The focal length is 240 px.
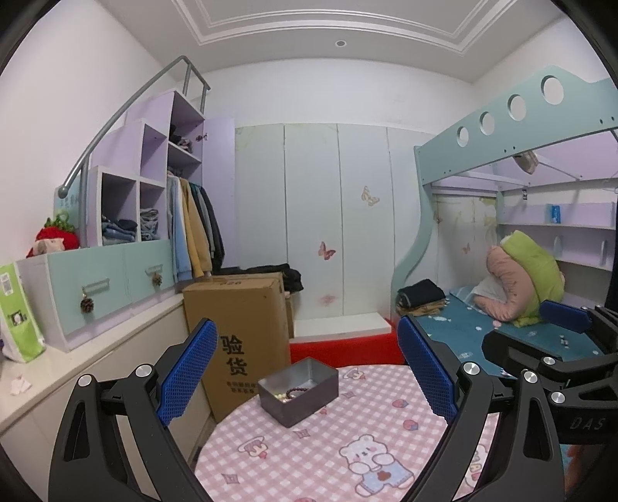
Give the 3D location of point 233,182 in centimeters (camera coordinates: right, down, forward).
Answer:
(-50.6, -52.6, 157.6)

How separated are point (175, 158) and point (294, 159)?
2.744 ft

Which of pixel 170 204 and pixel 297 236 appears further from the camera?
pixel 297 236

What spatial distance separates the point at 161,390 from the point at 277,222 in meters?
1.647

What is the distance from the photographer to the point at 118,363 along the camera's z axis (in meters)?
0.521

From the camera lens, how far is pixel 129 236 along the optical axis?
0.792m

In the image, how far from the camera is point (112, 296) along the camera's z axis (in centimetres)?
64.9

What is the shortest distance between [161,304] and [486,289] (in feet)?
6.533

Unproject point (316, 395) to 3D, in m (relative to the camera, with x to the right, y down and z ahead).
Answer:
(0.022, 0.260, 0.397)

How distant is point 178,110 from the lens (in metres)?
1.222

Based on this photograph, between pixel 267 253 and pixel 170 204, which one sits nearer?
pixel 170 204

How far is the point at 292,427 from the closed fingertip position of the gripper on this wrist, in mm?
359

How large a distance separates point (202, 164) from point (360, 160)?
1.157m

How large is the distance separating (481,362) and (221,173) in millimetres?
1927

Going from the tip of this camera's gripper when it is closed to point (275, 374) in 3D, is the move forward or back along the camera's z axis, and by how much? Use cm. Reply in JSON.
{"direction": "forward", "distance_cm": 31.5}

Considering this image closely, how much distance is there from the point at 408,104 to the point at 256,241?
67.72 inches

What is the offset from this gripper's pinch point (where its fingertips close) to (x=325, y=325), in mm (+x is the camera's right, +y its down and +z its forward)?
(143, 434, 1455)

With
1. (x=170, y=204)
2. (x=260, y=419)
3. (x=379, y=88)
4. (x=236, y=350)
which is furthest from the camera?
(x=379, y=88)

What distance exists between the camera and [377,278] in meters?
1.734

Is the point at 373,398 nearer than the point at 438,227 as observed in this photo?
Yes

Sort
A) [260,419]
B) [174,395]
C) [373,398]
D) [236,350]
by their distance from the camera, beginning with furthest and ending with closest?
1. [236,350]
2. [373,398]
3. [260,419]
4. [174,395]

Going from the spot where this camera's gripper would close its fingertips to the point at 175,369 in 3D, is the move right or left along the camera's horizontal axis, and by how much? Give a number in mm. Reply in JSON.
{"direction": "left", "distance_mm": 48}

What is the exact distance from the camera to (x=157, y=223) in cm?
107.9

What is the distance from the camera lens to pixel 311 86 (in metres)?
1.574

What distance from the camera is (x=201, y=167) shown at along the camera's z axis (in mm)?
1521

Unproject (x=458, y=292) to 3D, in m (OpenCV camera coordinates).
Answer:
(1.265, 0.295, 1.665)

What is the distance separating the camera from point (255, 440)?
0.322 m
